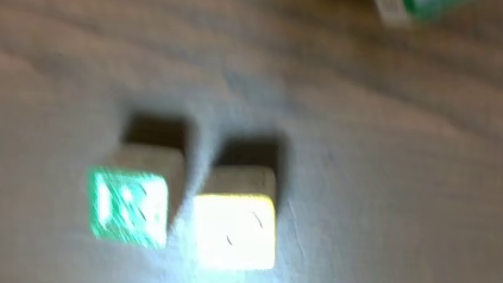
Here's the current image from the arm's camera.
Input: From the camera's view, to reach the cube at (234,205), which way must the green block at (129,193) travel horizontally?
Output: right
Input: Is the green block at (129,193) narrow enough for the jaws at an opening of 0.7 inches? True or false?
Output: False
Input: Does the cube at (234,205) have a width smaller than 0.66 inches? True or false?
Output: False
